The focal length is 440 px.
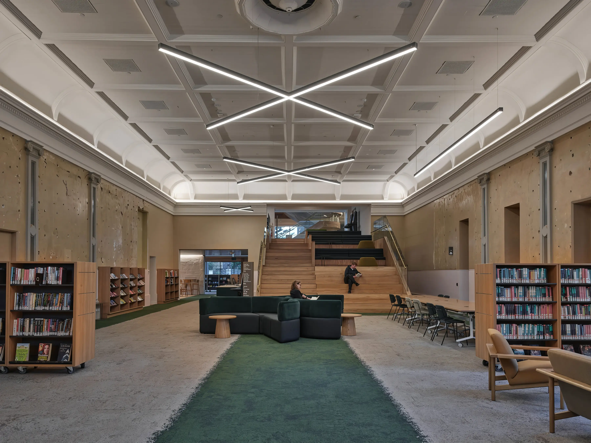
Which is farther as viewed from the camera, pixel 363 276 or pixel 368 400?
pixel 363 276

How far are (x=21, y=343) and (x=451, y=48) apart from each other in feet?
30.9

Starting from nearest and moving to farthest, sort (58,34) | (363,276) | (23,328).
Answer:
1. (23,328)
2. (58,34)
3. (363,276)

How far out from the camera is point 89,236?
44.1ft

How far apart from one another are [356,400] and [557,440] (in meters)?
2.08

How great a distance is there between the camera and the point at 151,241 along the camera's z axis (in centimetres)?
2020

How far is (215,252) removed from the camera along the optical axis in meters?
27.4

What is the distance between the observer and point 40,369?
278 inches

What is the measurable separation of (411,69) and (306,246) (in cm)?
1466

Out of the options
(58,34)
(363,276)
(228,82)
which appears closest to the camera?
(58,34)

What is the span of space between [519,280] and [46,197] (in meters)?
10.6

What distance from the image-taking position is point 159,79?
34.4 ft

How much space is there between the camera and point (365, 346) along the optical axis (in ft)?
29.2

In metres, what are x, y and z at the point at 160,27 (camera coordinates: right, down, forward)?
(-2.44, -3.51, 8.04)

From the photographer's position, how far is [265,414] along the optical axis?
4805 millimetres

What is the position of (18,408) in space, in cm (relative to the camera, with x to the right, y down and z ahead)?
(-317, 214, 507)

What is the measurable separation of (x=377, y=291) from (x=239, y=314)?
7737mm

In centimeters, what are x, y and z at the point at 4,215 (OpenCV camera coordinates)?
(-607, -13, 926)

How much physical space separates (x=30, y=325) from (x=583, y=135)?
10.7 meters

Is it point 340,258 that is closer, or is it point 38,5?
point 38,5

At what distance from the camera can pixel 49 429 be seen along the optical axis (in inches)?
174

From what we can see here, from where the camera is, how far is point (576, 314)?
23.4 feet

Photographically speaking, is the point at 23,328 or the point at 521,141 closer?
the point at 23,328
